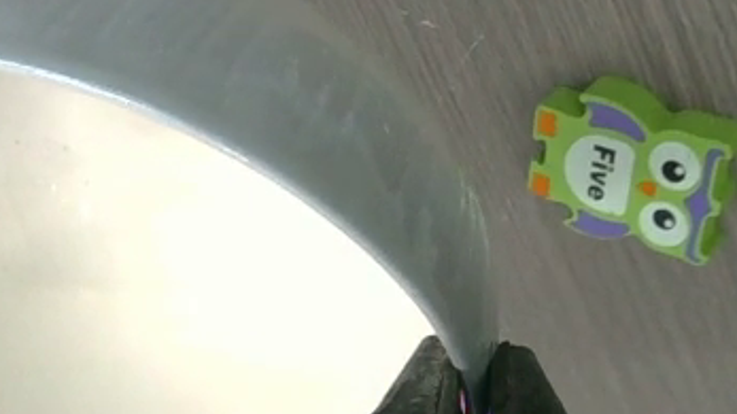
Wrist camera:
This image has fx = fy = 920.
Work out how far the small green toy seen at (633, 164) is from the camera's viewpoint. About 30.8 centimeters.
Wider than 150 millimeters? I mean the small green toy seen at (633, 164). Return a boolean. false
